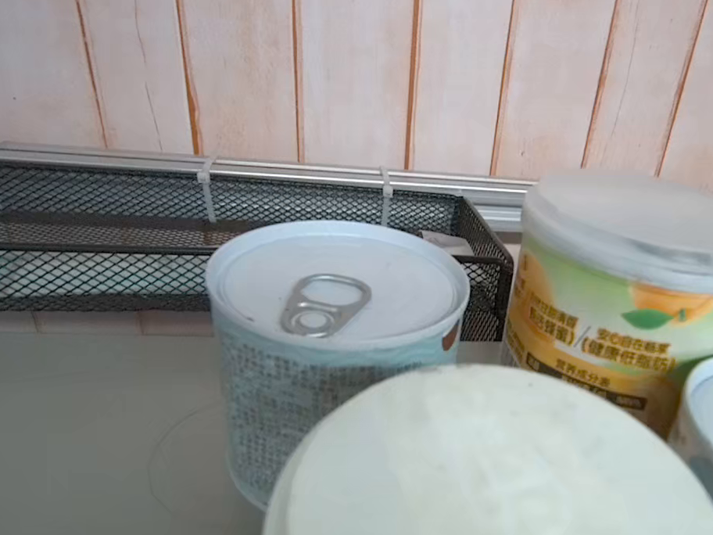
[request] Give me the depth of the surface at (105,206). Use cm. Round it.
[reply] 36
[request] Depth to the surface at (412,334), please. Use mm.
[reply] 132
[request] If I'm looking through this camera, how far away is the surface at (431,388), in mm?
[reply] 92
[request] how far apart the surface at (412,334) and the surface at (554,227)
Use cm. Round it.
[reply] 5
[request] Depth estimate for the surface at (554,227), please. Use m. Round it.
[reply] 0.14
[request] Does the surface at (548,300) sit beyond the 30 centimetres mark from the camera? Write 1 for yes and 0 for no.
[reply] 0
